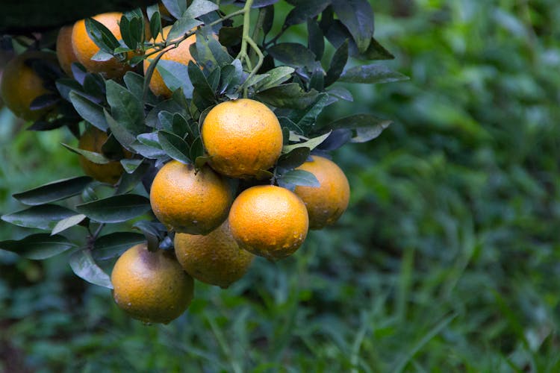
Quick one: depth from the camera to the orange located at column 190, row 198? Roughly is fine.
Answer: 79 cm
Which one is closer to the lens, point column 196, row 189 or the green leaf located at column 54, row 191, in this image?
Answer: point column 196, row 189
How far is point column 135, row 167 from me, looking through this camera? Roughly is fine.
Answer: 86 cm
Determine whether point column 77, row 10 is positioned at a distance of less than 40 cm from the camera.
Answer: no
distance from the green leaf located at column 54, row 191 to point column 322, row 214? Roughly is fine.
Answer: 26 cm
